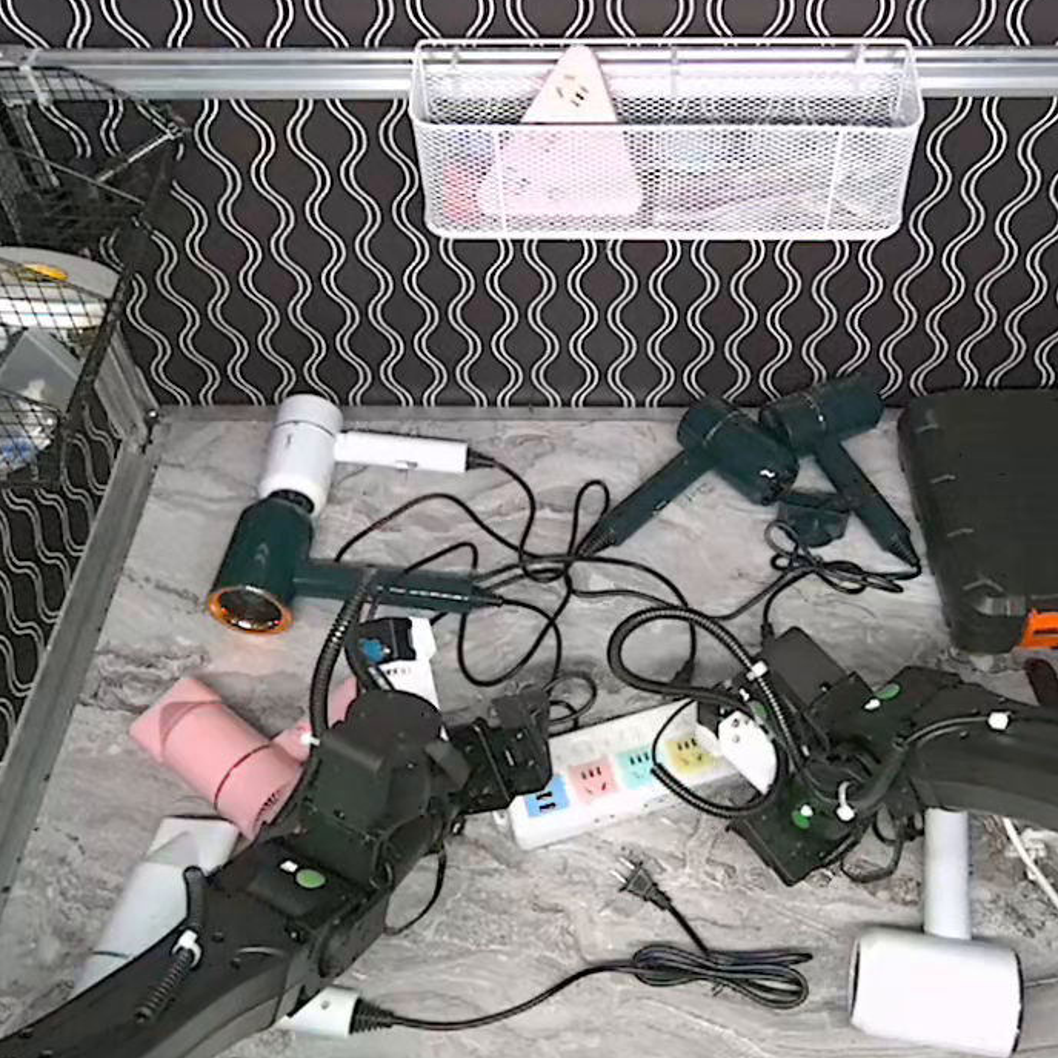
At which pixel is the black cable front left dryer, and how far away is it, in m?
(766, 978), 0.853 m
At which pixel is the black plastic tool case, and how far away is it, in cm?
(1055, 514), 106.9 cm
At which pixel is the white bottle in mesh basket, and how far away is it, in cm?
(14, 422), 83.8 cm
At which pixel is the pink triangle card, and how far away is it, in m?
(569, 156), 0.885 m
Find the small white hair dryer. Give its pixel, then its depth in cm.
(306, 445), 113.6 cm
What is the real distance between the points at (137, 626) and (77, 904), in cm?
26.5
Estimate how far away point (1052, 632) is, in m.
1.010
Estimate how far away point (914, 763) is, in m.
0.640
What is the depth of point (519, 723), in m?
0.775
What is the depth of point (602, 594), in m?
1.083
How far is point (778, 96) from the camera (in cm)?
93.9
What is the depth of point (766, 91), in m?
0.939
